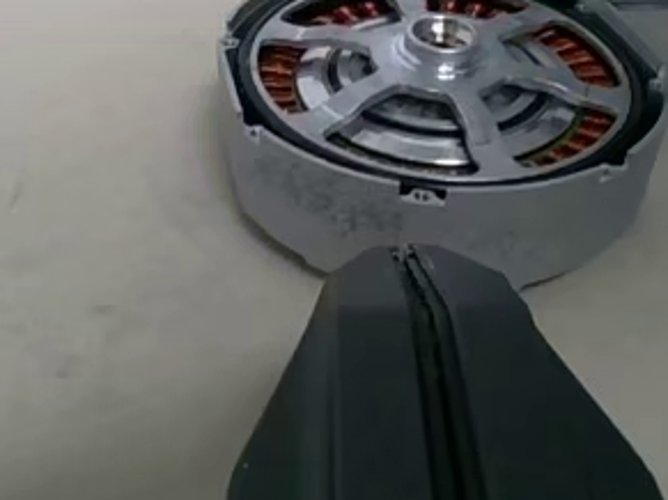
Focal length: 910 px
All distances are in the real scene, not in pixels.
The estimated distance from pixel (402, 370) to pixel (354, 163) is 9.0 centimetres.
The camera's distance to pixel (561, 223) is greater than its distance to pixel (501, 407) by 9.5 centimetres.
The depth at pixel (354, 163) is 15.8 centimetres.
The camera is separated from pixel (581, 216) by 16.4 centimetres.
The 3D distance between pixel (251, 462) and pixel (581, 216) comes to 11.0 centimetres.
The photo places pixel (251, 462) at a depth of 7.0 centimetres.
